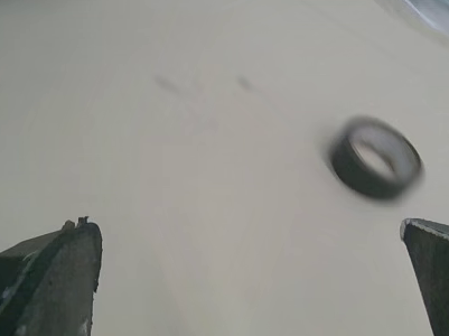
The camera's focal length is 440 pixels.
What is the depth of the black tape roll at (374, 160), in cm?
24.3
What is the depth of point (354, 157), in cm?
24.0
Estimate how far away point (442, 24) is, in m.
0.43
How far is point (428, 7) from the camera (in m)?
0.45
